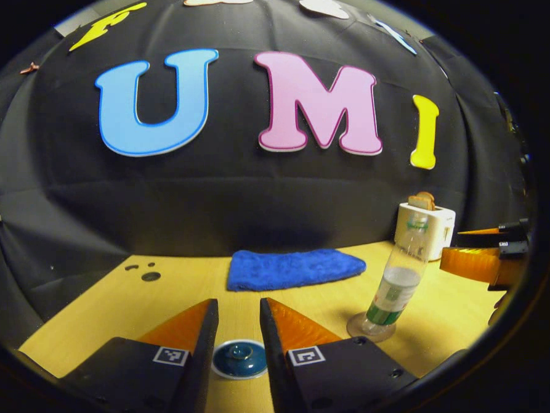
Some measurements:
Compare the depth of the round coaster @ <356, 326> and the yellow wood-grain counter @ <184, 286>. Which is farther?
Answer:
The yellow wood-grain counter
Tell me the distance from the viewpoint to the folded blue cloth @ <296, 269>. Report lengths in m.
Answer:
About 0.506 meters
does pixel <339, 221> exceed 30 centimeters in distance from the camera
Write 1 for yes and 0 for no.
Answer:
1
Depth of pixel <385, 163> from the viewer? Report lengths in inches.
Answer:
About 21.0 inches
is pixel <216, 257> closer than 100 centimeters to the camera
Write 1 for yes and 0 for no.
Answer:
1
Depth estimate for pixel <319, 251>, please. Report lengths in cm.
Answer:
About 60.0 centimeters
